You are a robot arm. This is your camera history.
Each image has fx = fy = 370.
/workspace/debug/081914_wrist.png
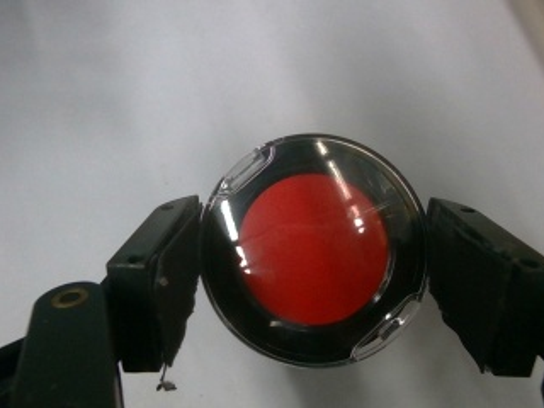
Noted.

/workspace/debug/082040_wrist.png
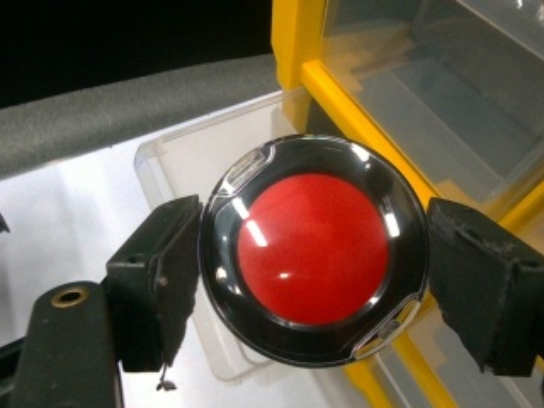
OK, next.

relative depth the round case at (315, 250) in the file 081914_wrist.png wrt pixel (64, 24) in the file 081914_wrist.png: -86 mm
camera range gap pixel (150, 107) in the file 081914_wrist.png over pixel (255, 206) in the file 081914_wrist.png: 75 mm
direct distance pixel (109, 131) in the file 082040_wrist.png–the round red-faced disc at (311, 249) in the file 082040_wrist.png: 1217 mm
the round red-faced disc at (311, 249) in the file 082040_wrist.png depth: 84 mm
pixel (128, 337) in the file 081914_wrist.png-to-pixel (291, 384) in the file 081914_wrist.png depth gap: 74 mm
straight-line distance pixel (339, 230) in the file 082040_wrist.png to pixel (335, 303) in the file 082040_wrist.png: 16 mm
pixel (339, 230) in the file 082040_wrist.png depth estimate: 84 mm
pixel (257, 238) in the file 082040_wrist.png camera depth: 85 mm
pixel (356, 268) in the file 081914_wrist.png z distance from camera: 83 mm
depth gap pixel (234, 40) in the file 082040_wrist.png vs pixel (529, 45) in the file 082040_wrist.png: 1182 mm
